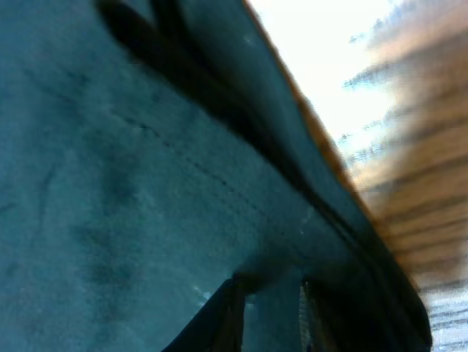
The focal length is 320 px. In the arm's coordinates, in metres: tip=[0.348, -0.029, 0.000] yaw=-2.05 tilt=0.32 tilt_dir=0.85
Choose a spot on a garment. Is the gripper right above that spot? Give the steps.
Garment: pixel (124, 204)
Spot straight below the gripper: (274, 287)
Gap right in the image: about -0.052 m
Gap up in the image: about 0.020 m
Image right, in the arm's axes = (cos(yaw), sin(yaw)) = (cos(-2.05), sin(-2.05)) = (-0.461, -0.887)
Image up, in the arm's axes = (-sin(yaw), cos(yaw)) = (0.887, -0.461)
Move = gap right * image right + gap up * image up = -0.052 * (-0.461, -0.887) + 0.020 * (0.887, -0.461) = (0.042, 0.037) m
Target = tip + move = (0.348, -0.029) + (0.042, 0.037) = (0.390, 0.008) m
Distance to move = sqrt(0.042^2 + 0.037^2) = 0.056 m
Lined up (within 0.02 m)? 0.056 >= 0.02, so no
